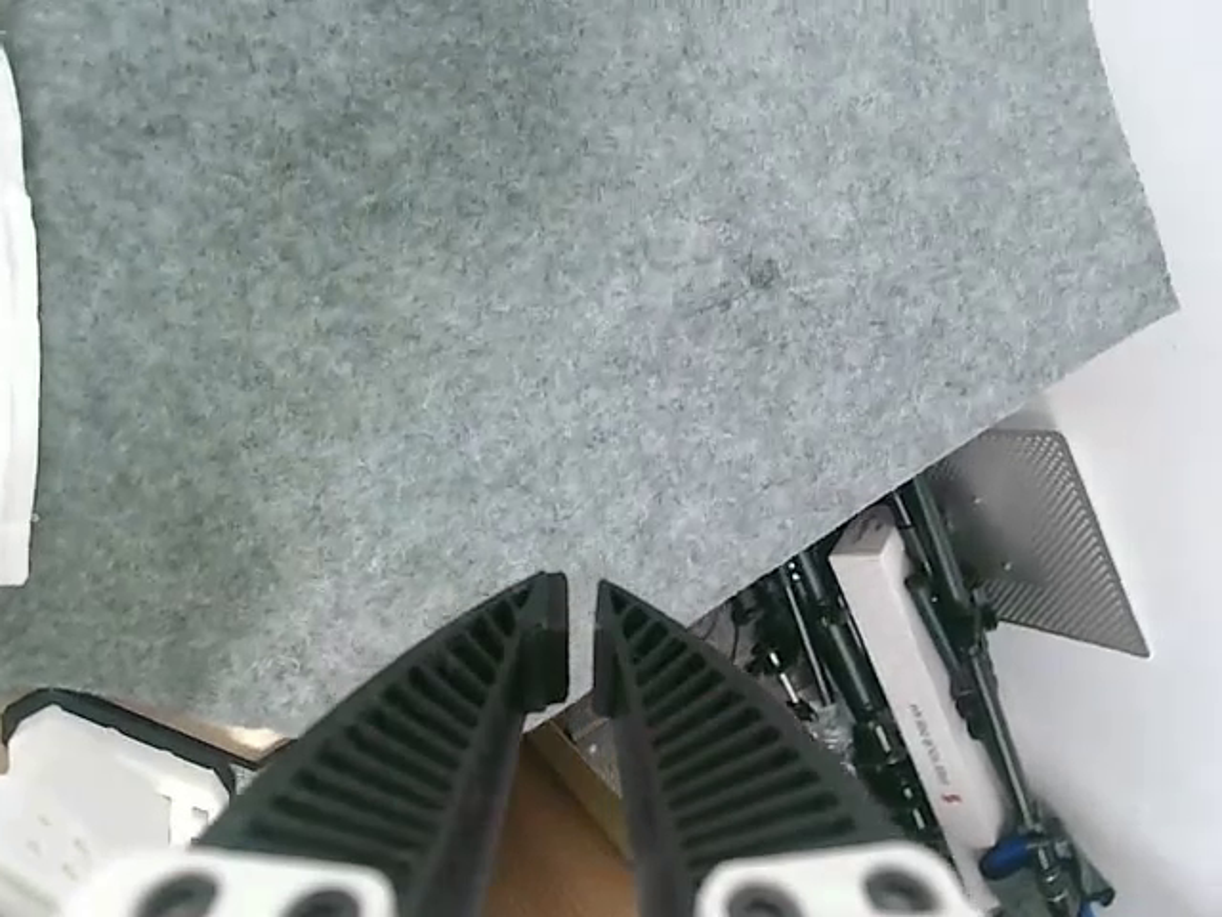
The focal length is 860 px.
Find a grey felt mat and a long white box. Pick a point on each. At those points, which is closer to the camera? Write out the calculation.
Grey felt mat: at (575, 285), depth ≈ 29.0 cm
Long white box: at (915, 671), depth ≈ 110.2 cm
Compare the depths: 29.0 < 110.2
Closer to the camera: grey felt mat
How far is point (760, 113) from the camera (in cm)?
31.3
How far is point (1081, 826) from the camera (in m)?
1.20
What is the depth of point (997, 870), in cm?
117.5
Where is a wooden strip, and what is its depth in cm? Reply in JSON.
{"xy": [575, 810], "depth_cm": 43.5}
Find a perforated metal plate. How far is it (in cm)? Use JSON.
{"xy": [1039, 533], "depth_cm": 96.0}
